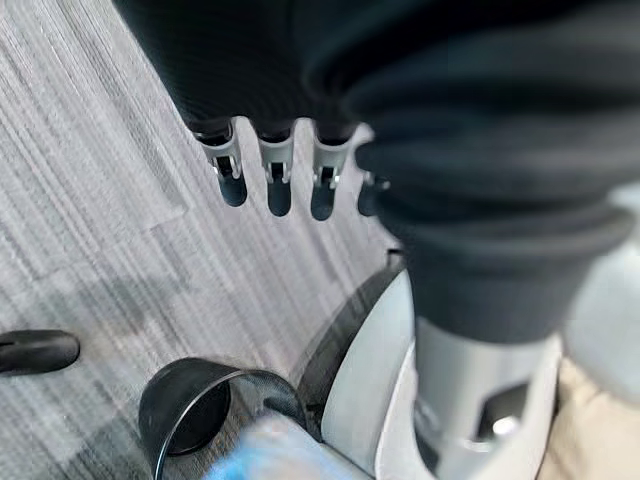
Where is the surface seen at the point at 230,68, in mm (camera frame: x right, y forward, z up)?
(-21, 68, 41)

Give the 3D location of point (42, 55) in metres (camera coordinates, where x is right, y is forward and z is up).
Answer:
(-0.456, 0.497, 0.325)

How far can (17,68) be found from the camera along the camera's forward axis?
0.48m

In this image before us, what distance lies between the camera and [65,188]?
1.655 feet

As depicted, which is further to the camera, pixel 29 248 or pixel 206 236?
pixel 206 236

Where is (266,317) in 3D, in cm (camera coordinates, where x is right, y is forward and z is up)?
(-13.4, 69.4, -13.3)

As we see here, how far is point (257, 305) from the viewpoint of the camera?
26.93 inches

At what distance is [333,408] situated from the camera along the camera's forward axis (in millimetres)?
678

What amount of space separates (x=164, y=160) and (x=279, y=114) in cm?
60.5

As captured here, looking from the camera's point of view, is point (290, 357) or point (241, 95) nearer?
point (241, 95)

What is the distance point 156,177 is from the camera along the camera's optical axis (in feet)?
1.91

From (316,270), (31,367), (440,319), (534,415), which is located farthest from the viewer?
(316,270)

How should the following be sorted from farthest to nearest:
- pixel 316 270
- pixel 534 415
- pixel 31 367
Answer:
pixel 316 270 → pixel 534 415 → pixel 31 367

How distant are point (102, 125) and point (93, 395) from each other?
45.2cm

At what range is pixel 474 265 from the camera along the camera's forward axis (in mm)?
57

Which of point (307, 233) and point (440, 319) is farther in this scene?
point (307, 233)

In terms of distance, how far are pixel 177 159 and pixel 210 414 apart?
0.49 m

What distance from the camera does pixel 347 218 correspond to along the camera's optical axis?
861 millimetres

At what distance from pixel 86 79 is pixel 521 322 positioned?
2.354 ft

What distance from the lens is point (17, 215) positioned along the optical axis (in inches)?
18.48

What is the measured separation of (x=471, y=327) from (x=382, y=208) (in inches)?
1.20

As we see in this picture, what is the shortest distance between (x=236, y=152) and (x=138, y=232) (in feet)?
1.64

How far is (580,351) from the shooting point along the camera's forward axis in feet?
2.37
